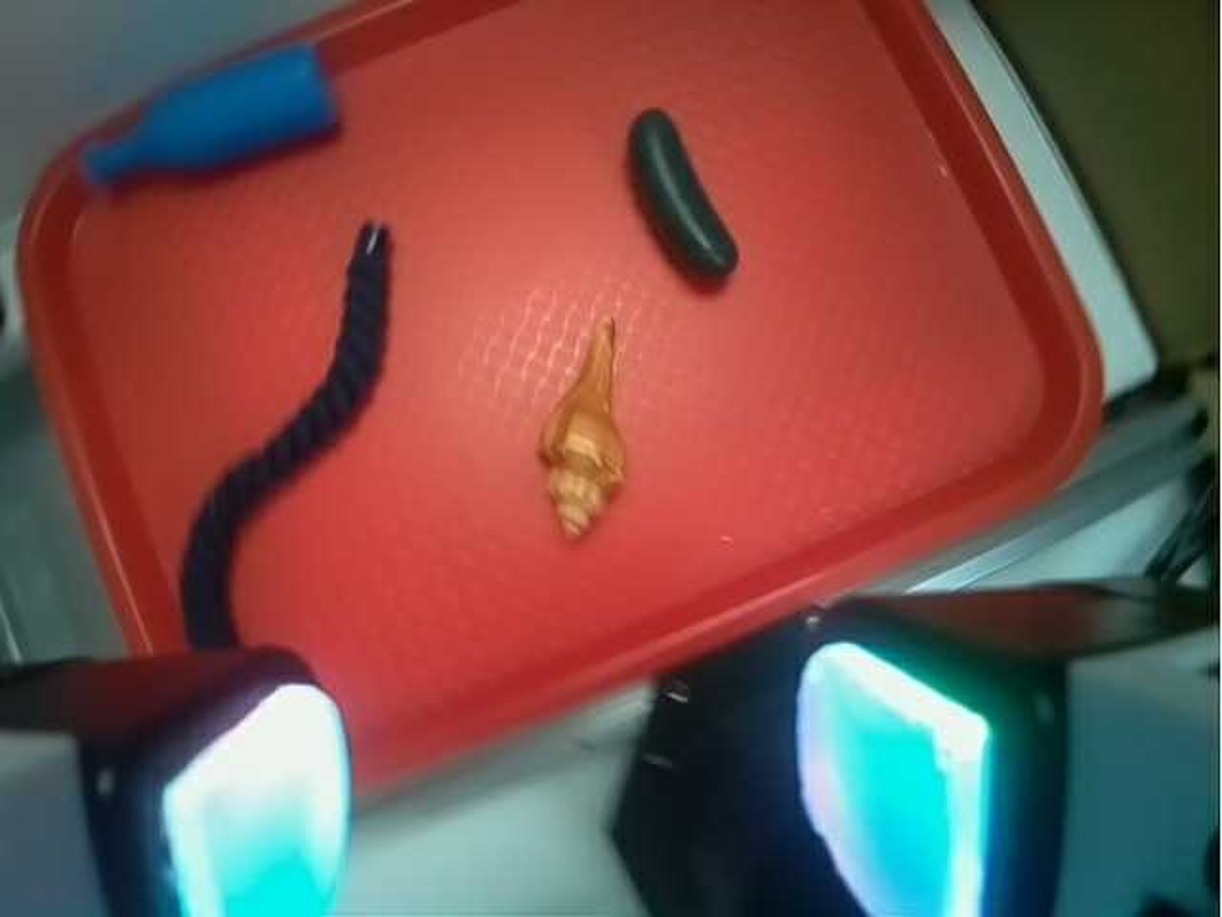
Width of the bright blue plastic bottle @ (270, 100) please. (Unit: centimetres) 3.4
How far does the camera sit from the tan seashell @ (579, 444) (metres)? 0.230
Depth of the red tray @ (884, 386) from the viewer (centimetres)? 25.2
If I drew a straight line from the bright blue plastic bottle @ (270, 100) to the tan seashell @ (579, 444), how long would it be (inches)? 7.2
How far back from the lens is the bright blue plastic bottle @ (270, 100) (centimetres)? 23.7
